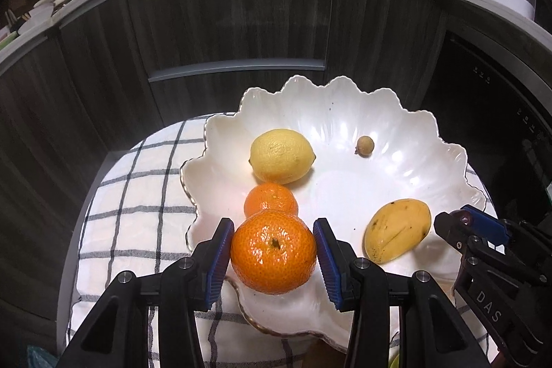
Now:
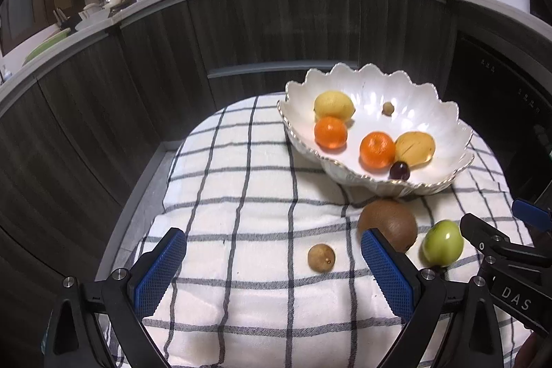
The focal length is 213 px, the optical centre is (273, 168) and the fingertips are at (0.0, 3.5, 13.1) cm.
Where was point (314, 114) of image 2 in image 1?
[250, 168]
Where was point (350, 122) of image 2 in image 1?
[307, 175]
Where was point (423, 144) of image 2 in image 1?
[415, 228]
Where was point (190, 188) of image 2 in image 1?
[98, 276]
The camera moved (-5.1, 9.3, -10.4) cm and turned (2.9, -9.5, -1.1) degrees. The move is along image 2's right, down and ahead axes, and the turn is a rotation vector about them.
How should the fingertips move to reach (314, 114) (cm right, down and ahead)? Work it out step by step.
In image 1: (250, 168)
Lens distortion: small
With the camera's turn undone = (250, 168) rotated by (-2.9, 9.5, 1.1) degrees = (285, 179)
Parallax in y = 179 - 114 = 65 px
Pixels from centre = 179 - 168 = 11 px
Depth = (focal length · move down - pixels from centre · move ahead) / parallax = (213 · 9.3 - 11 · (-10.4)) / 65 = (1980.9 - (-114.4)) / 65 = 2095.3 / 65 = 32.2 cm
Right of the camera ≈ 6.4 cm
Down from the camera ≈ -8.4 cm
Offset = (right, down, depth) - fingertips = (6.4, -8.4, 32.2) - (0.0, 3.5, 13.1) = (6.4, -11.9, 19.1) cm
Between the fingers? no
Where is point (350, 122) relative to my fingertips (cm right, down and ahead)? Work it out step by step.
In image 1: (307, 175)
Lens distortion: small
With the camera's turn undone = (307, 175) rotated by (-2.9, 9.5, 1.1) degrees = (344, 187)
Parallax in y = 187 - 122 = 65 px
Pixels from centre = 187 - 168 = 19 px
Depth = (focal length · move down - pixels from centre · move ahead) / parallax = (213 · 9.3 - 19 · (-10.4)) / 65 = (1980.9 - (-197.6)) / 65 = 2178.5 / 65 = 33.5 cm
Right of the camera ≈ 12.9 cm
Down from the camera ≈ -7.7 cm
Offset = (right, down, depth) - fingertips = (12.9, -7.7, 33.5) - (0.0, 3.5, 13.1) = (12.9, -11.2, 20.4) cm
Between the fingers? no
